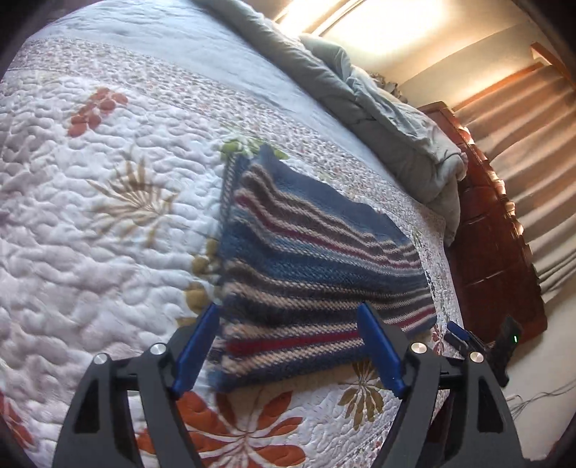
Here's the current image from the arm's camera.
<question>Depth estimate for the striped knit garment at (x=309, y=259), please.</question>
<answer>Looks like 21.9 cm.</answer>
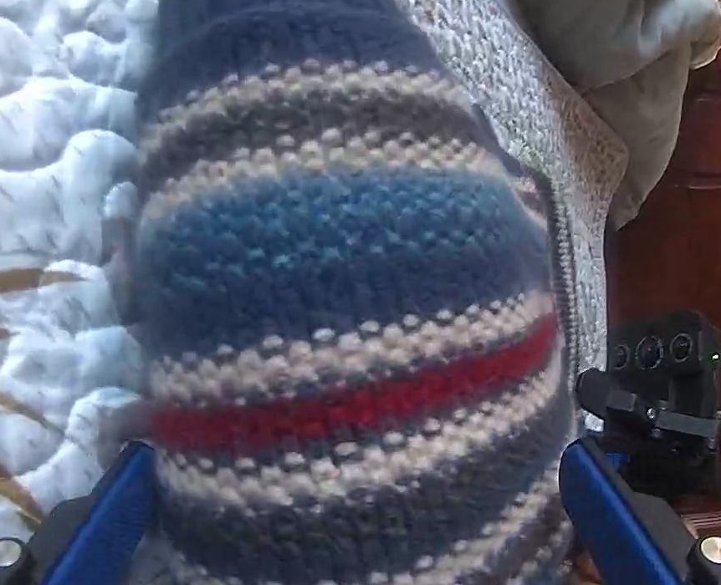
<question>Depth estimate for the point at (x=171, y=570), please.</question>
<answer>Looks like 9.3 cm.</answer>
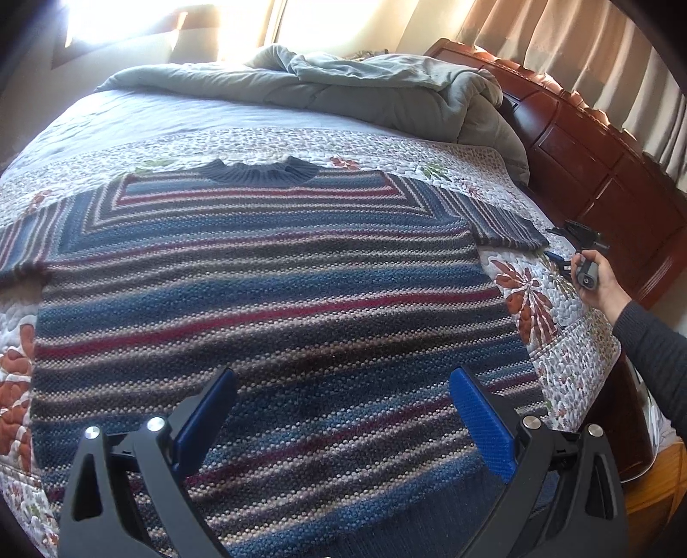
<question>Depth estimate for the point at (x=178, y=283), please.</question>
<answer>Looks like 18.9 cm.</answer>
